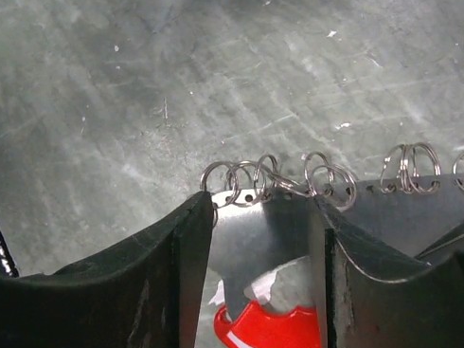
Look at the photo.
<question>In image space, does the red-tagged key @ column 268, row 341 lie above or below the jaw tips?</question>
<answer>Below.</answer>
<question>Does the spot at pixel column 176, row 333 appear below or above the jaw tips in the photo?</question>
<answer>Below.</answer>
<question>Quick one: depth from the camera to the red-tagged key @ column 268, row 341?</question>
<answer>About 18.8 centimetres.</answer>
